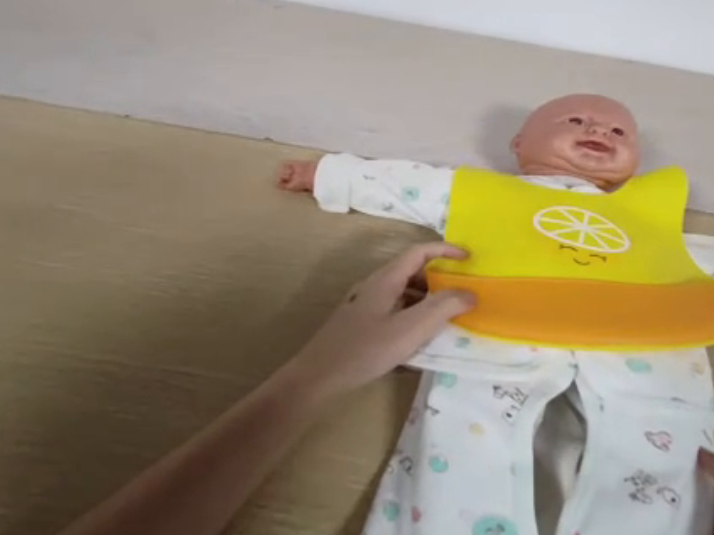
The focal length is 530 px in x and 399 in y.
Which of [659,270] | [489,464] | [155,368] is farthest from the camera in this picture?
[155,368]

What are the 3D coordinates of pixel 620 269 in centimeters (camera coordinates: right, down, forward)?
(17.7, 0.5, 34.3)

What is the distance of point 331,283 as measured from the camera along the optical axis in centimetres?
42.8

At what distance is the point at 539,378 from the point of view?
312mm

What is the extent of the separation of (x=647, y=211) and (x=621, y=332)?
0.454 feet

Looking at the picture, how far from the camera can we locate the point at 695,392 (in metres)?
0.31

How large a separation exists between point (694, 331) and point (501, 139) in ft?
1.09

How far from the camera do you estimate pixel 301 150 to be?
518 millimetres

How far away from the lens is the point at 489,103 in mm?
582

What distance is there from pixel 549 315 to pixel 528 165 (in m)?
0.20

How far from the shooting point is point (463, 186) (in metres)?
0.42

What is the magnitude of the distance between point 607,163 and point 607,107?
75 mm

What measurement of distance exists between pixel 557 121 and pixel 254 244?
0.942 ft

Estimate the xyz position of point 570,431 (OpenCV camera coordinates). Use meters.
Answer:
(0.131, 0.130, 0.343)

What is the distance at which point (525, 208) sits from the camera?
1.259 feet

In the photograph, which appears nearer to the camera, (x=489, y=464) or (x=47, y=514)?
(x=489, y=464)

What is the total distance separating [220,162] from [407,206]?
18.9 centimetres

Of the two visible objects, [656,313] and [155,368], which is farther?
[155,368]

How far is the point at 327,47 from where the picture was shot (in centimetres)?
63.5

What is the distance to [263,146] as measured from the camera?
1.699ft

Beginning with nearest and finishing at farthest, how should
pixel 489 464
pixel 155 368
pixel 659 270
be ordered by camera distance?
1. pixel 489 464
2. pixel 659 270
3. pixel 155 368

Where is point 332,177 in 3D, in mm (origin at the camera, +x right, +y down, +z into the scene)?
(-23, -101, 460)
